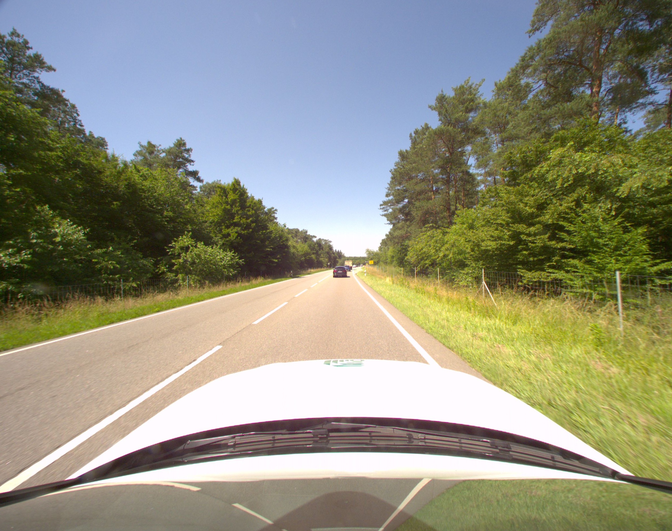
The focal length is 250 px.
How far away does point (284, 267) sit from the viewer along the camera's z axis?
147 feet

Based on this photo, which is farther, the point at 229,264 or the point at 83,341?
the point at 229,264

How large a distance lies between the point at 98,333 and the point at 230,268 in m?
18.6

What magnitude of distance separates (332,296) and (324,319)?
549 centimetres

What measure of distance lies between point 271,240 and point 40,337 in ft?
95.5

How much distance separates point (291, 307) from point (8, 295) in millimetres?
11103

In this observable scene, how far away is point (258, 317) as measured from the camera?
298 inches

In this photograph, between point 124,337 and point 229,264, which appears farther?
point 229,264

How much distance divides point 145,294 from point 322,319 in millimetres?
10359

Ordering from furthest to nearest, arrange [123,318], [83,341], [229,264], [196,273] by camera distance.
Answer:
[229,264] → [196,273] → [123,318] → [83,341]

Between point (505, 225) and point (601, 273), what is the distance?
18.6ft

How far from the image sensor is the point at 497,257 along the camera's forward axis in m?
18.0

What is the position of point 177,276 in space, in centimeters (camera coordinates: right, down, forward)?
(-1238, 95, 1905)

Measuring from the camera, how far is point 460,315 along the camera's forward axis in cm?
714

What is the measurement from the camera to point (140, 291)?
14.8 m

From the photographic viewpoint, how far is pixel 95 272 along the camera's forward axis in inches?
520

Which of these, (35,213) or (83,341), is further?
(35,213)

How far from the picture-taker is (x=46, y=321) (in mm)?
7460

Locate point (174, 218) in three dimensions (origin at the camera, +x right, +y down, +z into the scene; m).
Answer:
(-18.91, -5.08, 28.61)

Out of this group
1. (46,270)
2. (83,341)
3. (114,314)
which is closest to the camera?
(83,341)

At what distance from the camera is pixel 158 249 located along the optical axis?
24.2 m

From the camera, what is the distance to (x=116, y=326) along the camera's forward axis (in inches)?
266

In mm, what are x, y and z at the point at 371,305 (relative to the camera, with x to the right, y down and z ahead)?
(1167, 1563, 9670)
